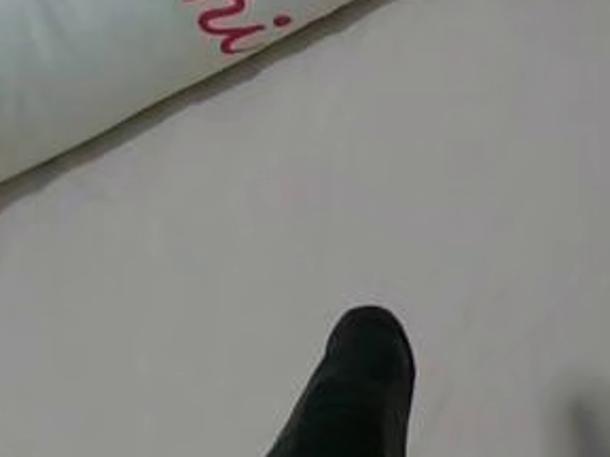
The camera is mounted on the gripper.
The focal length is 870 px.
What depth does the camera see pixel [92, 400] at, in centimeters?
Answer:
30.9cm
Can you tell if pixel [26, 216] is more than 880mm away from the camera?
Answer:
no
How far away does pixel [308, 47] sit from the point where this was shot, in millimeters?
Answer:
313mm
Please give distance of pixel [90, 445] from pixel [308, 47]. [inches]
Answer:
6.1in
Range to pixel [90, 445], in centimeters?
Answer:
30.1cm
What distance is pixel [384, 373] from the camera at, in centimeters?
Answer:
9.1cm
